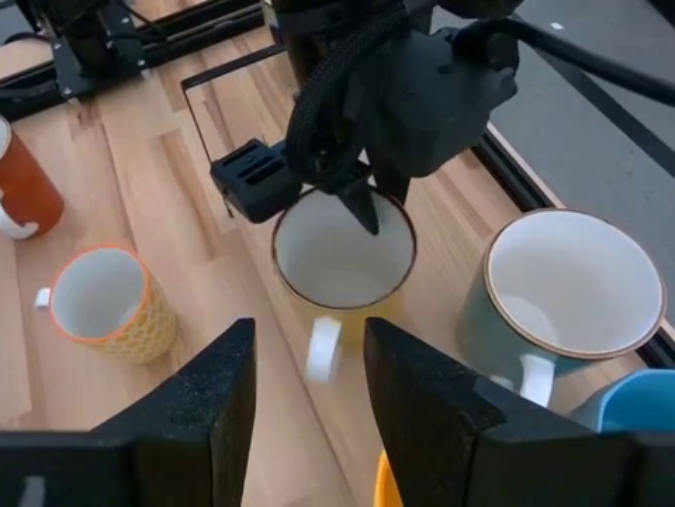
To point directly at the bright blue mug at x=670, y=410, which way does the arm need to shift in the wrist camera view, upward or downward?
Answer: Down in the wrist-cam view.
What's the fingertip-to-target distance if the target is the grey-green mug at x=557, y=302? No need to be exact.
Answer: Something like 8 inches.
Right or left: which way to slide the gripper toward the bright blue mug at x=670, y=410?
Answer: Right for the bright blue mug at x=670, y=410.
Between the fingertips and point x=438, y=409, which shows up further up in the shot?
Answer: The fingertips are further up in the shot.
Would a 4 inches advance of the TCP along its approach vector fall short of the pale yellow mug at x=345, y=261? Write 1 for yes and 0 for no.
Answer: 1
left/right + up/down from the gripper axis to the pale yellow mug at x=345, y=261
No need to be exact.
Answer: Move the gripper 1 inch right and 2 inches down.
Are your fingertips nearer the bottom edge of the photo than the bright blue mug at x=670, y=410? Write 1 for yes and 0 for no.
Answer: 0.
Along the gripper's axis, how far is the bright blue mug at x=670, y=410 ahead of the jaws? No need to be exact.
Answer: 5 inches forward.
